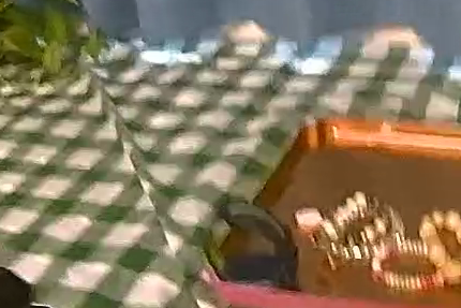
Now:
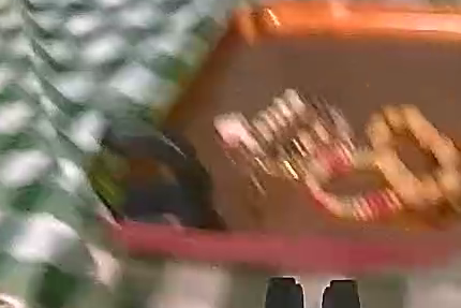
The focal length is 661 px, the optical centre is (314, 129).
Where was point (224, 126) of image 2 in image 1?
[305, 216]
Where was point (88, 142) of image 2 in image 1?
[186, 218]
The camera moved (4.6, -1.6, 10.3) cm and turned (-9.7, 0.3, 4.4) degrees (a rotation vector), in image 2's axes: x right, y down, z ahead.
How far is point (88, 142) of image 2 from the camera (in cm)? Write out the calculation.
In image 1: (186, 218)
Lens distortion: too large to triangulate
Depth ~ 41.5 cm
